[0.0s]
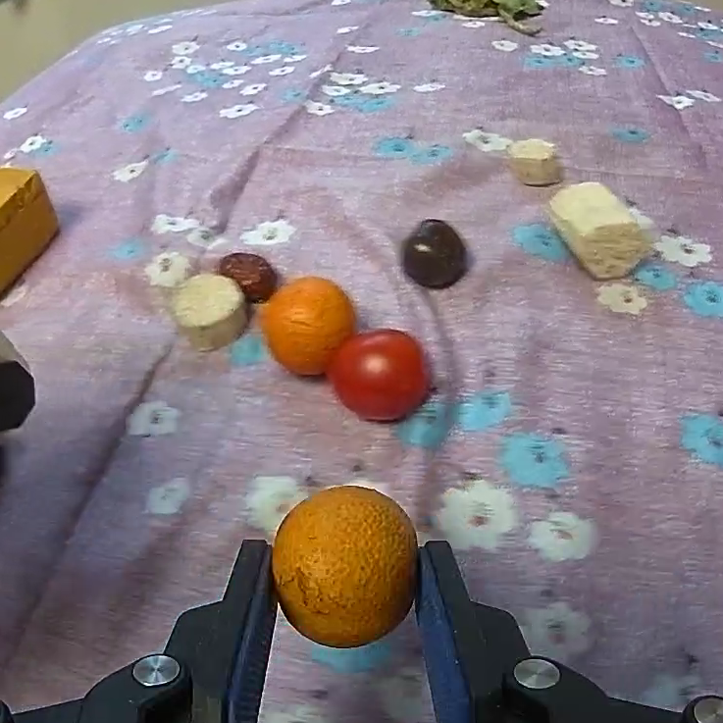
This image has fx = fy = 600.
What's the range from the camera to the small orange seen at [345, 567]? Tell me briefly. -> Estimated at 4.1 inches.
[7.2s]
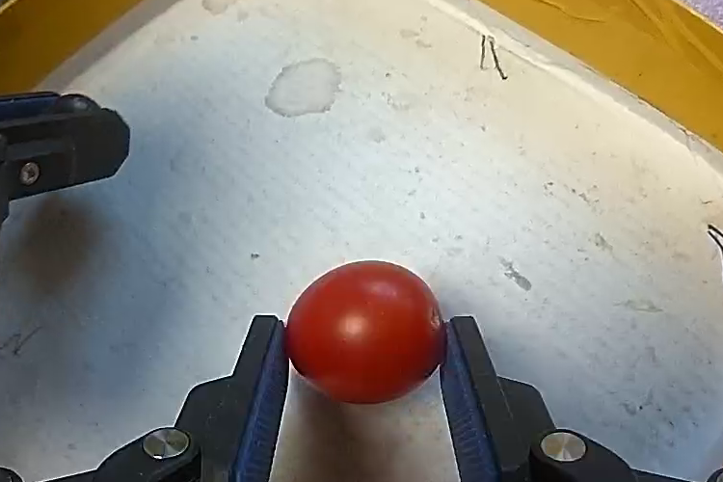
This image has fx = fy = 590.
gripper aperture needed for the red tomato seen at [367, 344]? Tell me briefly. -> About 1.2 inches across.
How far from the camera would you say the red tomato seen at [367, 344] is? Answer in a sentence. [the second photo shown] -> The red tomato seen at [367, 344] sits about 4.1 inches away.
